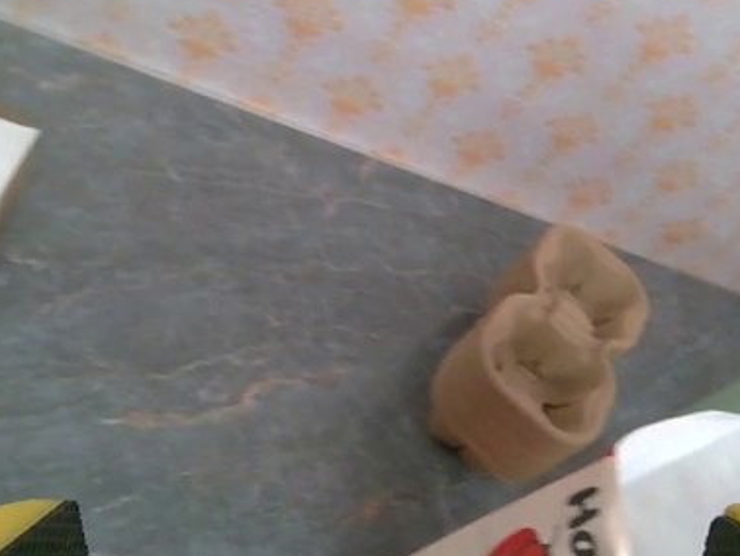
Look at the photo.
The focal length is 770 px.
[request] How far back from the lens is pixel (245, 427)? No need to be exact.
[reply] 0.52 meters
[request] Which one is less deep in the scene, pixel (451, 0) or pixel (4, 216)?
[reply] pixel (4, 216)
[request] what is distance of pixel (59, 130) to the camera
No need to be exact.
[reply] 0.58 meters
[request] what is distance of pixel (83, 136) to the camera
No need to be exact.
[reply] 0.58 meters
